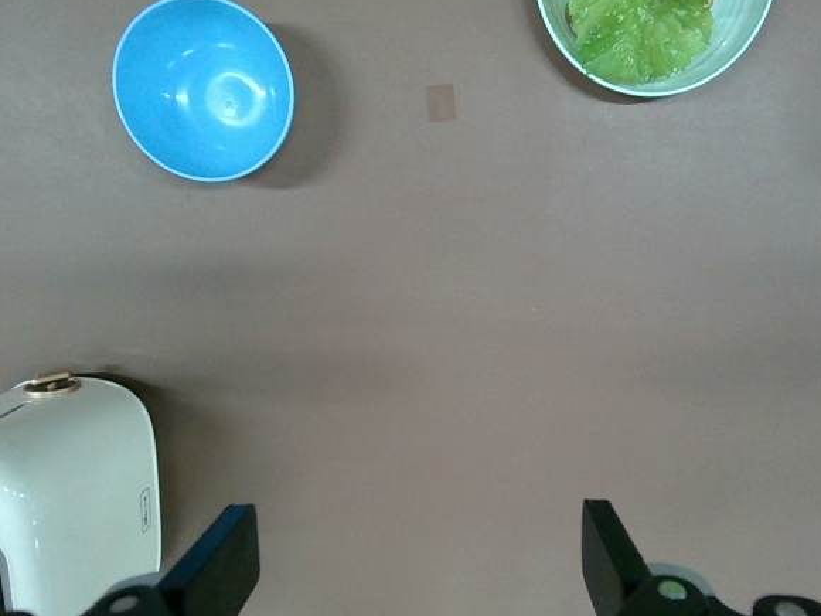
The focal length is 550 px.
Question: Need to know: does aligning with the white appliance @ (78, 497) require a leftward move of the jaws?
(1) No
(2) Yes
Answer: (2)

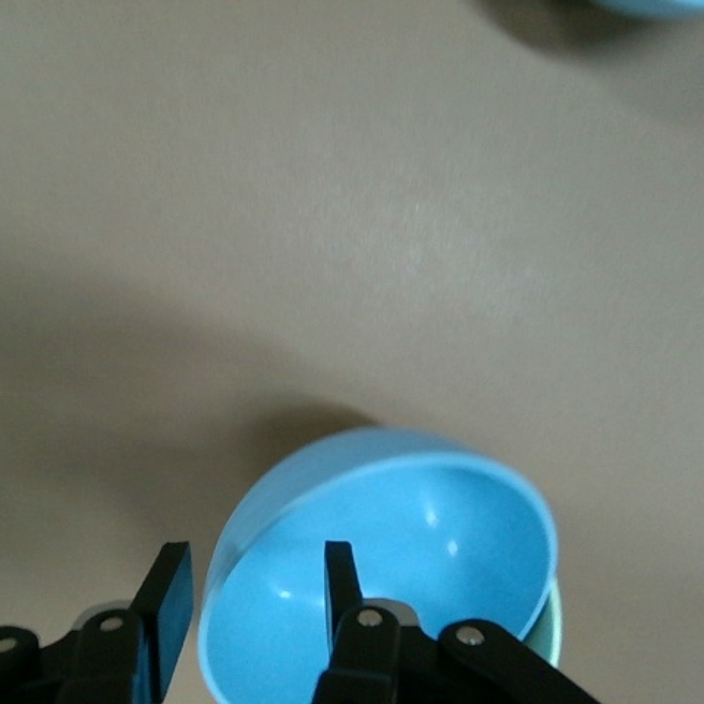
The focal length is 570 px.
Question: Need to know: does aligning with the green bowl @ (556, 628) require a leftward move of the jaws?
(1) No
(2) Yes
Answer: (1)

